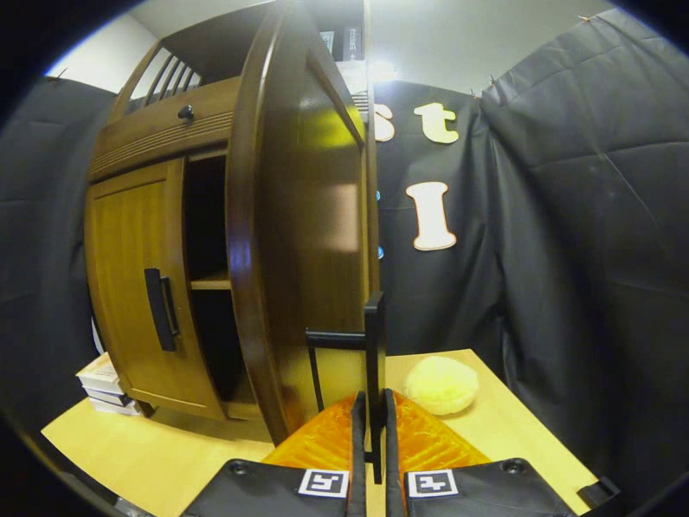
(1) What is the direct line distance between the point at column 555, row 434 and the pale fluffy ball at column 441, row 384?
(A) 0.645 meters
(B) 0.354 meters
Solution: (A)
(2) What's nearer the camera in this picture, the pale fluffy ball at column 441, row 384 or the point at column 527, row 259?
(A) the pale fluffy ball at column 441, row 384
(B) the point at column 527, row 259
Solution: (A)
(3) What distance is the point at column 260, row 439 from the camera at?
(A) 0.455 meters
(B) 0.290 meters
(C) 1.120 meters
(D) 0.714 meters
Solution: (A)
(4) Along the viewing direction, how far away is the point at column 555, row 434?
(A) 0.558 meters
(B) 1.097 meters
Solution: (A)
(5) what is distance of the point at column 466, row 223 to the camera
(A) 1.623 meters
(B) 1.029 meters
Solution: (B)
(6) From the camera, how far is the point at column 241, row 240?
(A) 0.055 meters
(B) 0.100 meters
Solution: (B)
